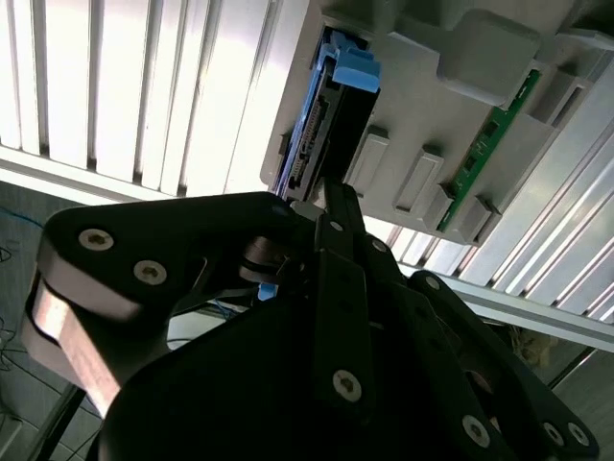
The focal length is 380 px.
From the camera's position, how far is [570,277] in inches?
14.89

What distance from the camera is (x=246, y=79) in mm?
287

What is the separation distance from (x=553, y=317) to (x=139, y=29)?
473mm

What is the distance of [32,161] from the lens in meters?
0.328

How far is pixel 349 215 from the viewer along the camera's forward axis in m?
0.141

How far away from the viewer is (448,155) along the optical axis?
305 mm

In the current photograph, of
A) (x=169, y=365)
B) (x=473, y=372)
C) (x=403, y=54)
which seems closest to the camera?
(x=169, y=365)

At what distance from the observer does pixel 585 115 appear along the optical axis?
0.293 meters

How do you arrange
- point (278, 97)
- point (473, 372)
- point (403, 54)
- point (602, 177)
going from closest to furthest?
1. point (473, 372)
2. point (403, 54)
3. point (278, 97)
4. point (602, 177)

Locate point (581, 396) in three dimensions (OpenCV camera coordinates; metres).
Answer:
(1.193, 0.725, 1.624)

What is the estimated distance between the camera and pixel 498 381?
3.81 inches

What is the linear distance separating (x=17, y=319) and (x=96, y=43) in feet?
5.945

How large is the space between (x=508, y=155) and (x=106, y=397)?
322mm

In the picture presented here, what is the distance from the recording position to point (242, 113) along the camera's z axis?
30.2 centimetres

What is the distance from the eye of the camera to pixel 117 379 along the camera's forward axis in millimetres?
68

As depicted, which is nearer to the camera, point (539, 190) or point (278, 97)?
point (278, 97)

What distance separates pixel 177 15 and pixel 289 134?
114 mm

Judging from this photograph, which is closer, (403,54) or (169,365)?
(169,365)

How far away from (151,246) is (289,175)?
0.089 meters

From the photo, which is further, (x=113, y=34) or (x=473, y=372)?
(x=113, y=34)

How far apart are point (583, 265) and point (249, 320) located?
407 millimetres

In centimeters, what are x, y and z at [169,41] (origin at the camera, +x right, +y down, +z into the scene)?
(-10.0, -13.6, 27.5)

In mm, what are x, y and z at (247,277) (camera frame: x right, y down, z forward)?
(-18, 15, 115)
